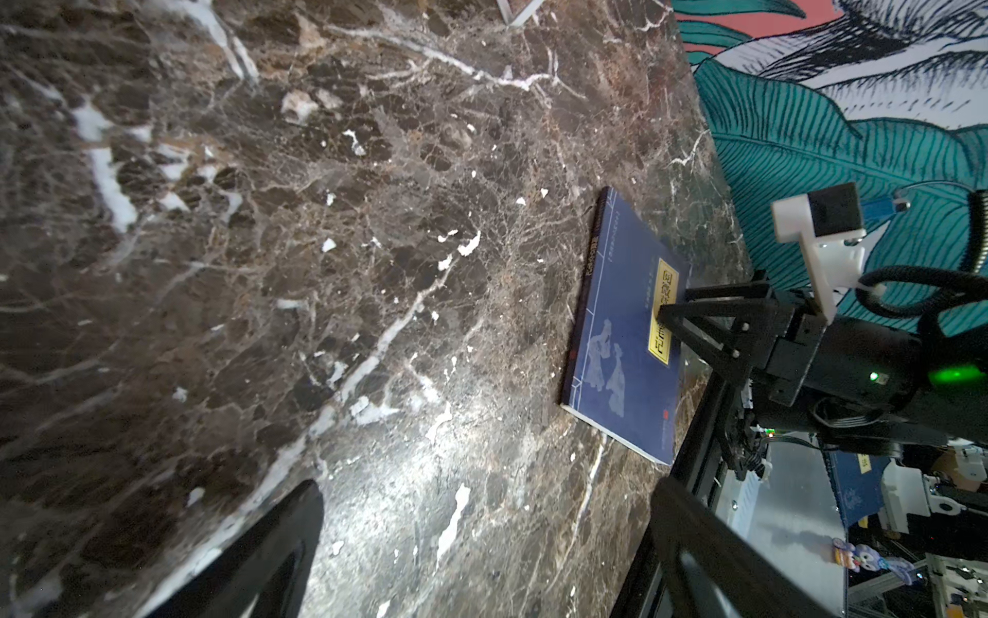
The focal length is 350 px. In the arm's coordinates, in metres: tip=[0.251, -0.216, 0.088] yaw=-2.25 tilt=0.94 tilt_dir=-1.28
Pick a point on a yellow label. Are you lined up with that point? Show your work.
Yellow label: at (667, 277)
Going straight down, the gripper lands at: (374, 462)
Gap right in the picture ≈ 0.272 m
Gap up in the picture ≈ 0.128 m
Picture right, in the arm's axes = (cos(yaw), sin(yaw)) = (cos(-2.25), sin(-2.25)) = (-0.628, -0.778)
Picture up, in the arm's axes = (-sin(yaw), cos(yaw)) = (0.778, -0.628)
Move = gap right * picture right + gap up * picture up = 0.272 * (-0.628, -0.778) + 0.128 * (0.778, -0.628) = (-0.071, -0.292) m
Goal = tip + move = (0.251, -0.216) + (-0.071, -0.292) = (0.180, -0.508) m
Distance to move = sqrt((-0.071)^2 + (-0.292)^2) = 0.301 m
Lined up (within 0.02 m)? 0.301 >= 0.02, so no
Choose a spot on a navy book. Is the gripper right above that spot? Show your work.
Navy book: at (622, 367)
Going straight down, the gripper lands at: (374, 462)
Gap right in the picture ≈ 0.191 m
Gap up in the picture ≈ 0.046 m
Picture right, in the arm's axes = (cos(yaw), sin(yaw)) = (cos(-2.25), sin(-2.25)) = (-0.628, -0.778)
Picture up, in the arm's axes = (-sin(yaw), cos(yaw)) = (0.778, -0.628)
Move = gap right * picture right + gap up * picture up = 0.191 * (-0.628, -0.778) + 0.046 * (0.778, -0.628) = (-0.084, -0.177) m
Goal = tip + move = (0.251, -0.216) + (-0.084, -0.177) = (0.167, -0.393) m
Distance to move = sqrt((-0.084)^2 + (-0.177)^2) = 0.196 m
Lined up (within 0.02 m)? 0.196 >= 0.02, so no
